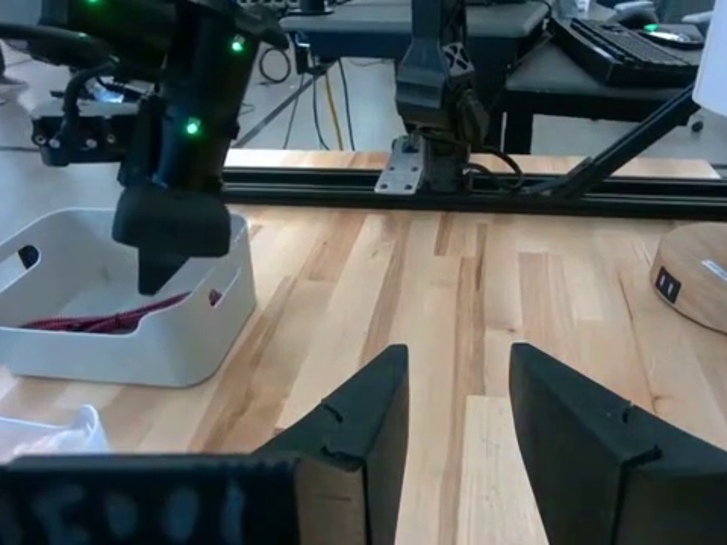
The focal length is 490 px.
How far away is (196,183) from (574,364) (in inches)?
11.75

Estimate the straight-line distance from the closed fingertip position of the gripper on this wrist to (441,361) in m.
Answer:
0.283

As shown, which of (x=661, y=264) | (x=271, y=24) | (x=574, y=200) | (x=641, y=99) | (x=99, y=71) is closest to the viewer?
(x=99, y=71)

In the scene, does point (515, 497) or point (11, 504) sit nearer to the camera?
point (11, 504)

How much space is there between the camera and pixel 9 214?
260.6cm

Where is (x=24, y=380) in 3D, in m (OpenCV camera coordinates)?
(-0.263, 0.085, 0.410)

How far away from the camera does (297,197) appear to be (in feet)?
2.018

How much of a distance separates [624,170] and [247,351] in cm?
52.1

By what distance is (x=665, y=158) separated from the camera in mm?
643

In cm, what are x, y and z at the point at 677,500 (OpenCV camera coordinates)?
(3.1, 2.3, 4.5)

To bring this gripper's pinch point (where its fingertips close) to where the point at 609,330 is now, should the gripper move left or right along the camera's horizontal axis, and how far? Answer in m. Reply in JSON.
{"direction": "right", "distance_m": 0.186}

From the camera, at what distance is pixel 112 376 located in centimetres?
38.8

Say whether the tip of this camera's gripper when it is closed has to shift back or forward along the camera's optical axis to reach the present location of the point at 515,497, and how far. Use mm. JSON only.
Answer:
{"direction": "forward", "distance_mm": 177}

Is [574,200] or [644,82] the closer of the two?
[574,200]

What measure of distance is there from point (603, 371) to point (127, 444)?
1.128 ft

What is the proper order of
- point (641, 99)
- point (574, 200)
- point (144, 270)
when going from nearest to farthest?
point (144, 270)
point (574, 200)
point (641, 99)

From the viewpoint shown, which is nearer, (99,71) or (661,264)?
(99,71)

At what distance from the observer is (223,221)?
0.306 m

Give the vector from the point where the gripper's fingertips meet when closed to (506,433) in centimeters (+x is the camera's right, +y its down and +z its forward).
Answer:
(7.5, 8.9, 21.4)

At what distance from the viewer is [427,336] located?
408 millimetres

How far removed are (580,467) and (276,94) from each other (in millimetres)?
4172

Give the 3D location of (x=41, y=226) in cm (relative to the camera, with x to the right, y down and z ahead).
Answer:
(-27.9, -4.0, 45.6)

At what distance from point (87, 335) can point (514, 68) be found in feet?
2.523

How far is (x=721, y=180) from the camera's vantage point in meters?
0.563

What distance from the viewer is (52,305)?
466mm

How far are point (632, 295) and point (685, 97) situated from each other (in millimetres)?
218

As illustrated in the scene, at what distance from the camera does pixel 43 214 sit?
258.3 cm
